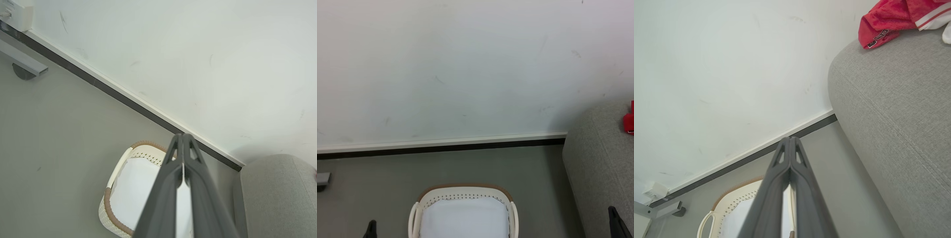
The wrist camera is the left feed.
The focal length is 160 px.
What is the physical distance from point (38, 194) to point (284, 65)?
0.80 m

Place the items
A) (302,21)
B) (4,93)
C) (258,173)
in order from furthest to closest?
(258,173) > (4,93) > (302,21)

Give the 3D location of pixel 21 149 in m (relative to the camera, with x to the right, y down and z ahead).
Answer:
(-0.364, 0.083, 0.457)

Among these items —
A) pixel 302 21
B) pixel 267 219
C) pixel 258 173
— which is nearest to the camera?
pixel 302 21

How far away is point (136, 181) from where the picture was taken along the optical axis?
0.47 meters

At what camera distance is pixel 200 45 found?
524 mm

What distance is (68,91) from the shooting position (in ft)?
2.12

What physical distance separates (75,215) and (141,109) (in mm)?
456

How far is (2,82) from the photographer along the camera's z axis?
0.54 meters

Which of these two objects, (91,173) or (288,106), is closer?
(91,173)

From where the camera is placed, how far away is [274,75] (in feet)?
1.69

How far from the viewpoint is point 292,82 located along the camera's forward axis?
0.51 meters

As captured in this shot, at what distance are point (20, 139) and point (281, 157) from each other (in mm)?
870

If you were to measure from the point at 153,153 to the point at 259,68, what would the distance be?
1.509 ft

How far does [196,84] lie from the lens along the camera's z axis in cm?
60.9

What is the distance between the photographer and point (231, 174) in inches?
32.06

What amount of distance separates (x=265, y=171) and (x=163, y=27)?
640 millimetres

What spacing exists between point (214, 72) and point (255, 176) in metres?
0.45

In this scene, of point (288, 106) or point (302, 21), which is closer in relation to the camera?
point (302, 21)

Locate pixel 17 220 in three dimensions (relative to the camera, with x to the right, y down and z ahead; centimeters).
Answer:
(-31.1, 22.5, 36.5)

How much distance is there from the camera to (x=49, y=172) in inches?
17.85

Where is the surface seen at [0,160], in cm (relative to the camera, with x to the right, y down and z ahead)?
(-38.8, 10.2, 42.1)

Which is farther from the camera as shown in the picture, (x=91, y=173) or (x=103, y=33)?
(x=103, y=33)
